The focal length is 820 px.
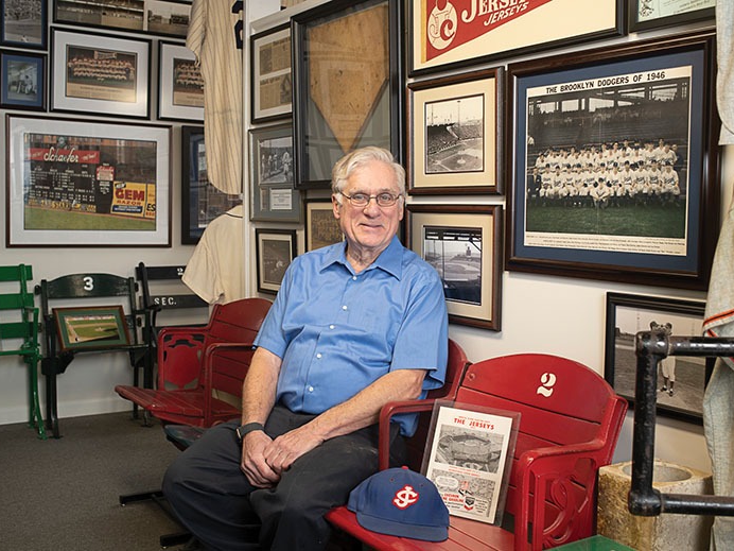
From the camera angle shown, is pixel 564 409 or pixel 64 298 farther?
pixel 64 298

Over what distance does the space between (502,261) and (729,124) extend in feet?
3.18

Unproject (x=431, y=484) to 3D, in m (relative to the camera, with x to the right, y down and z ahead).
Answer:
(0.16, 0.52, 2.06)

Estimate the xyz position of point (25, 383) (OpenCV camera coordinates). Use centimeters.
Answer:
(-213, 68, 515)

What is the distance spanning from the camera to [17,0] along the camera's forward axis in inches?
197

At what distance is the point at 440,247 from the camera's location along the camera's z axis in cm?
276

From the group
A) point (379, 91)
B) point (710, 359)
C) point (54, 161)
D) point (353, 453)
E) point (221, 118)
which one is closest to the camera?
point (710, 359)

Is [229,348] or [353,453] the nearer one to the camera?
[353,453]

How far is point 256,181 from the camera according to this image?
3937mm

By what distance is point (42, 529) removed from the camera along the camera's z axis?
11.2 ft

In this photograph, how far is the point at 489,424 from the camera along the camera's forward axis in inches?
87.8

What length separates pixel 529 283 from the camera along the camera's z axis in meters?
2.44

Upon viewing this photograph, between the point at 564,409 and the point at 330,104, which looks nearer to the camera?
the point at 564,409

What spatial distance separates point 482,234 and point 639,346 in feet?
4.32

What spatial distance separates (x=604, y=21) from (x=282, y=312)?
1371 mm

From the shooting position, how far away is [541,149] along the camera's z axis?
91.8 inches

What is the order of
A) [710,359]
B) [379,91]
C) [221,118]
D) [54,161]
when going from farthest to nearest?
[54,161] > [221,118] > [379,91] > [710,359]

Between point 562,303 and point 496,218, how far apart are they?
0.35 metres

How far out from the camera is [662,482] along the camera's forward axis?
5.81 ft

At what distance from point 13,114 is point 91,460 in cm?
219

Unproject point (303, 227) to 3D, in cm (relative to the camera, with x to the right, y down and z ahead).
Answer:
(-27, -21, 357)

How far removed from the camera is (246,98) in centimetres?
397

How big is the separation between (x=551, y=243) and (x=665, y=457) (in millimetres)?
651
